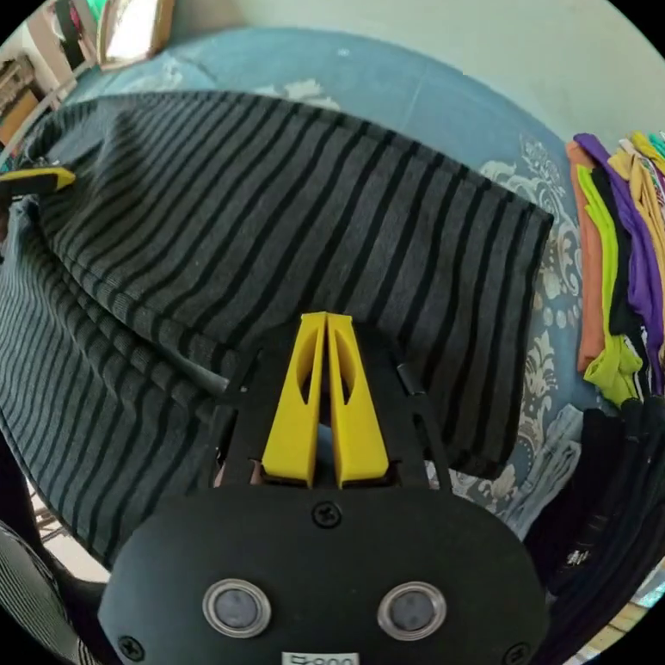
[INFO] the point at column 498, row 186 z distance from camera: 8.0 inches
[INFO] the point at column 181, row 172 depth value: 7.4 inches
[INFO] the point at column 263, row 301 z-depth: 6.7 inches
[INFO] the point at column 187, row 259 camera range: 6.9 inches
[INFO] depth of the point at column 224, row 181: 7.5 inches
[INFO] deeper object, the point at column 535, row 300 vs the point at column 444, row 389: the point at column 535, row 300
